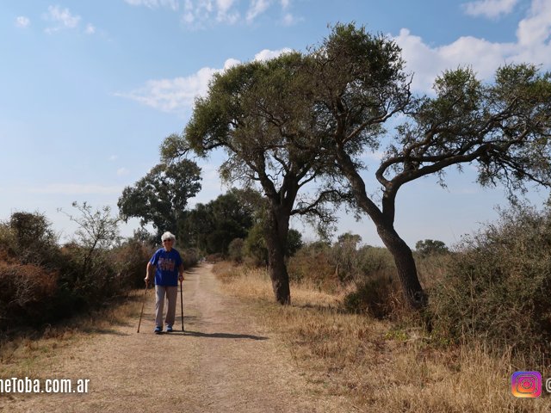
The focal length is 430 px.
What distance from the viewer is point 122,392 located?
218 inches

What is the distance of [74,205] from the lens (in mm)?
13898

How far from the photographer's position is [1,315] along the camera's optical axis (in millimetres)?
9181

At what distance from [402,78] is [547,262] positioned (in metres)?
7.06

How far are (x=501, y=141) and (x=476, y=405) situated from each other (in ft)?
24.3

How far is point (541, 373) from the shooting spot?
18.2ft

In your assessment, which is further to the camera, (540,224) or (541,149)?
(541,149)

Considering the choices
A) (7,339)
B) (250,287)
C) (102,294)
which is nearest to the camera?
(7,339)

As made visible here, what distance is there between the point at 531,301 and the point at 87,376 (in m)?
6.42

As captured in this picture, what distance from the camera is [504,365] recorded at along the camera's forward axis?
5796mm

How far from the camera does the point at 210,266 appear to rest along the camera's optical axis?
1871 inches

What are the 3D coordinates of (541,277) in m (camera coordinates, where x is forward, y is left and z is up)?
(5.97, -3.78, -1.01)

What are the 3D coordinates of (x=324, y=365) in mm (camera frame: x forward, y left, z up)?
(6803, -771, -2509)

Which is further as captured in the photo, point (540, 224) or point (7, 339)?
point (7, 339)

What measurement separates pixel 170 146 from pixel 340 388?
12405 millimetres

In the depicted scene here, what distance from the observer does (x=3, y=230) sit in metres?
11.9

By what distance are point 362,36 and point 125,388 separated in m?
10.0

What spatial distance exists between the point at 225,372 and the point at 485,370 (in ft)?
12.0

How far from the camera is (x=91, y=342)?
8.44 m

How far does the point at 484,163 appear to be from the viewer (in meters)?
11.0

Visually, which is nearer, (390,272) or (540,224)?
(540,224)

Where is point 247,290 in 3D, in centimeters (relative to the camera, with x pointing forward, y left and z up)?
(1822, 116, -352)

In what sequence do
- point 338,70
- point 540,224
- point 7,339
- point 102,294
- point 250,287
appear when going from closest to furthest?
point 540,224
point 7,339
point 338,70
point 102,294
point 250,287
